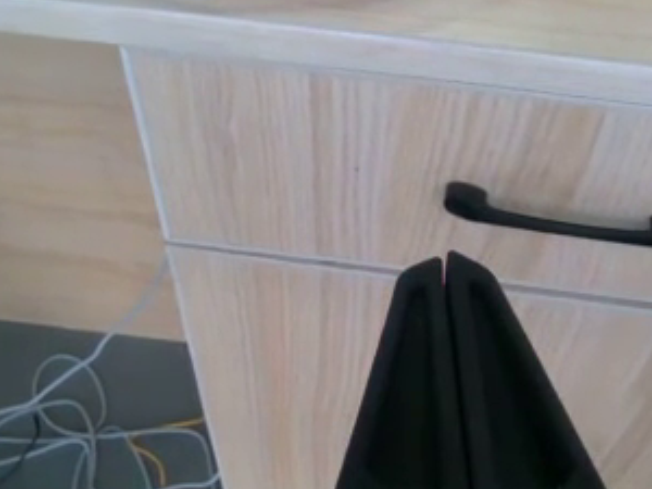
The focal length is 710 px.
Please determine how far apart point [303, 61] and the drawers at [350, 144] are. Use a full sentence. Measured point to point, point [303, 61] and the drawers at [350, 144] are 0.046 metres apart.
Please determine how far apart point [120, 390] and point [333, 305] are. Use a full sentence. Measured point to point, point [120, 390] and point [333, 305] are 0.958 metres apart.
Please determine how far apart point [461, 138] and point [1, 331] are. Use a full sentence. Measured point to point, point [461, 138] and point [1, 331] are 1.257 metres apart.
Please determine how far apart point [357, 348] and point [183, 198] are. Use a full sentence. Measured point to point, point [357, 348] and point [183, 198] are 0.149 metres apart.
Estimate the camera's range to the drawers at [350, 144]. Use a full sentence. Seen from the camera, the drawers at [350, 144] lie at a depth of 0.345 metres.
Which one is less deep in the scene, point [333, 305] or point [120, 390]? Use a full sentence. Comparing point [333, 305] with point [120, 390], the nearer to the camera is point [333, 305].
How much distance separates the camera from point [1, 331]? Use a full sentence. The distance between the camera and point [1, 331] comes out to 1.381 metres.
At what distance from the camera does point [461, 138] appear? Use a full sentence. In camera coordinates, point [461, 138] has a depth of 0.331 metres.
